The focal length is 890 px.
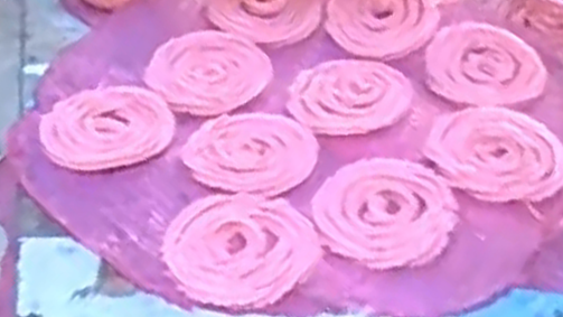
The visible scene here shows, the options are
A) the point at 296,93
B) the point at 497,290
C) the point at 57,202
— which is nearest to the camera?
the point at 497,290

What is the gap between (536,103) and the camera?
0.578 meters

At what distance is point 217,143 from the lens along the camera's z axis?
53.9cm

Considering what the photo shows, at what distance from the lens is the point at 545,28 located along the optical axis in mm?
644

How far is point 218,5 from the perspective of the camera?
0.642 meters

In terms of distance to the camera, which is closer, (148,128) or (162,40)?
(148,128)

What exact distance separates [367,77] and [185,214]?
0.564 feet

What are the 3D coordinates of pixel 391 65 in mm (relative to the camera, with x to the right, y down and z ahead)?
(76, -64, 611)

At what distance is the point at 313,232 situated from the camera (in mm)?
487

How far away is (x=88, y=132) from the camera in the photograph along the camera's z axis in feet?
1.780

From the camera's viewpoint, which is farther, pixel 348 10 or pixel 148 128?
pixel 348 10

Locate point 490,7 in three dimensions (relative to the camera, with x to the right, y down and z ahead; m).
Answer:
(0.155, -0.112, 0.653)

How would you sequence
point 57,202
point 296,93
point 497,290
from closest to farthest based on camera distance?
point 497,290
point 57,202
point 296,93

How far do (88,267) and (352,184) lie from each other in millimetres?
153

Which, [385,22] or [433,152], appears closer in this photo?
[433,152]

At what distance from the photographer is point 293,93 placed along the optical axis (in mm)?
581

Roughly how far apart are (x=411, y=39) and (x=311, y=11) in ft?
0.250

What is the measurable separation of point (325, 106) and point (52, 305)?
0.210 meters

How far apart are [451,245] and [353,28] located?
21.1cm

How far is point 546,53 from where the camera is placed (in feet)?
2.042

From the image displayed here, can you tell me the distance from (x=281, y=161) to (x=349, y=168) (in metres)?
0.041

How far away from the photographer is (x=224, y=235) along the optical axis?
19.02 inches

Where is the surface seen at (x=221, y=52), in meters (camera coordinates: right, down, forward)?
(-0.042, -0.073, 0.614)
